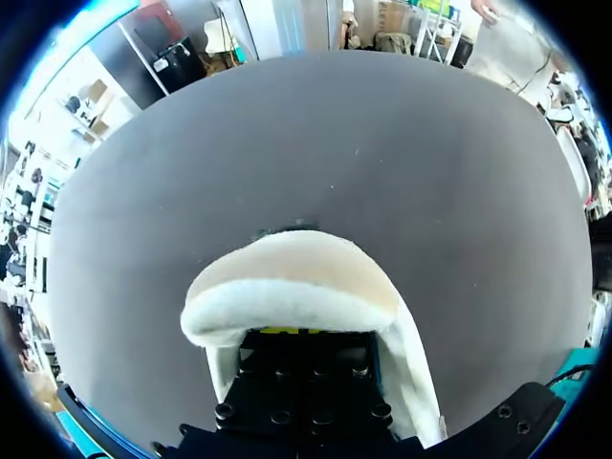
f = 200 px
pixel [176, 289] or pixel [412, 102] in front: pixel [176, 289]
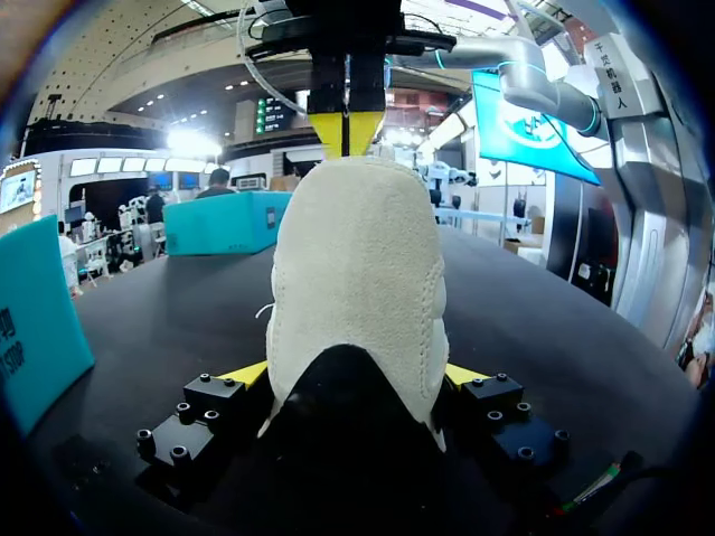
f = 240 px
pixel [500, 143] or pixel [165, 365] in front: pixel [165, 365]
